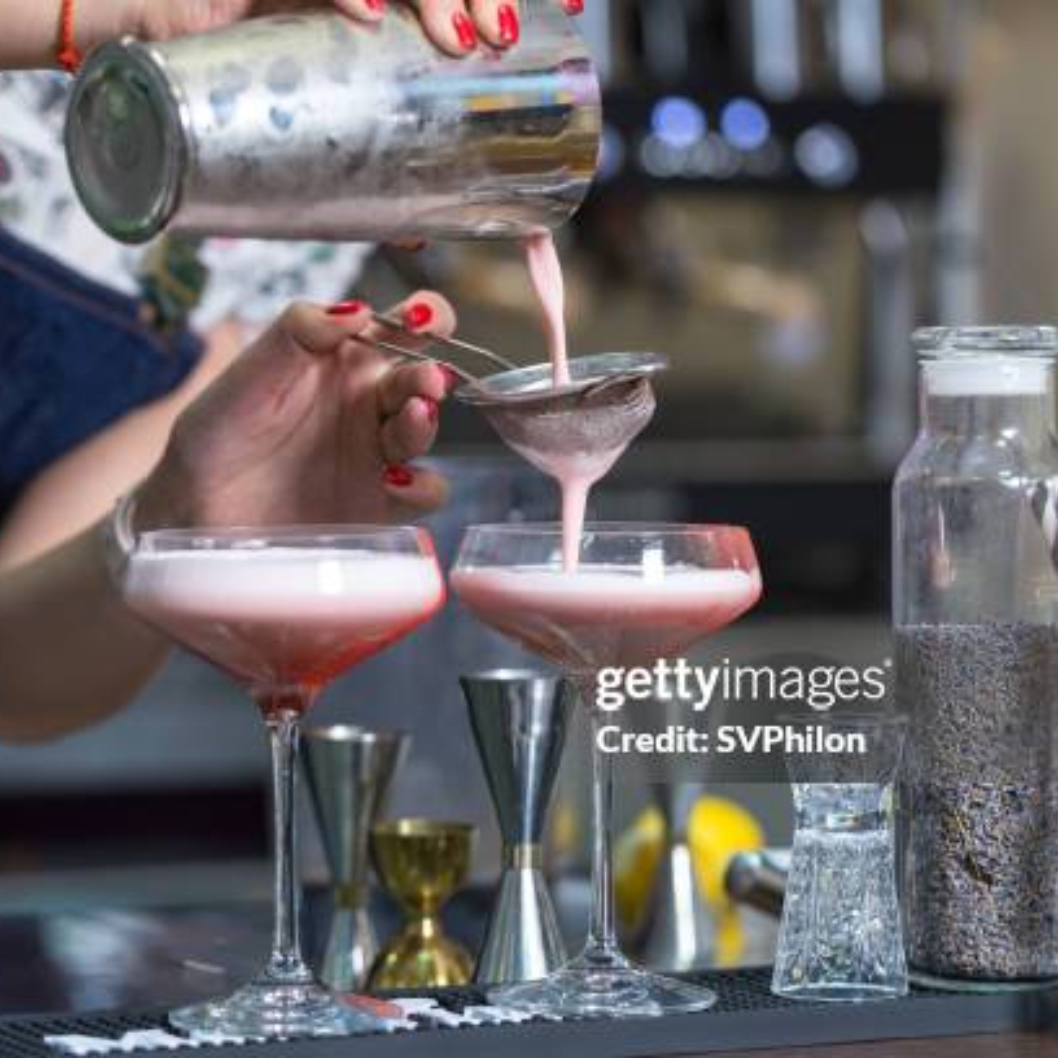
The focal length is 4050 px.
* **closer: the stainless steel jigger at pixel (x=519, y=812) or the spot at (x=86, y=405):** The stainless steel jigger at pixel (x=519, y=812).
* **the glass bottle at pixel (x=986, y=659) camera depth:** 1.40 m.
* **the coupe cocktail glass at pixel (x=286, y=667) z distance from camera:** 1.39 m.
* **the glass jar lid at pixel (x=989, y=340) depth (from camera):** 1.43 m.
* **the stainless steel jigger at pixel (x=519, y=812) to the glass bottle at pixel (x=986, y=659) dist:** 0.20 m.
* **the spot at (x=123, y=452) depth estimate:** 1.79 m.
